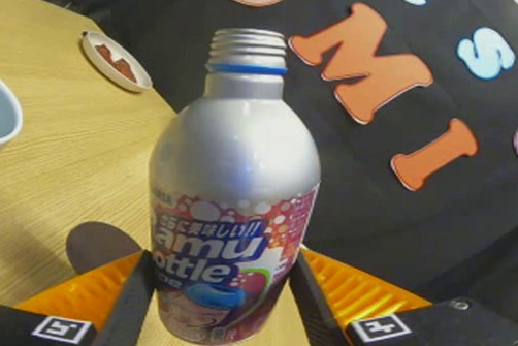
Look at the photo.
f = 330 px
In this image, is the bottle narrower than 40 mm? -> Nope.
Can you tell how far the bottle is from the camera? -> 104 mm.
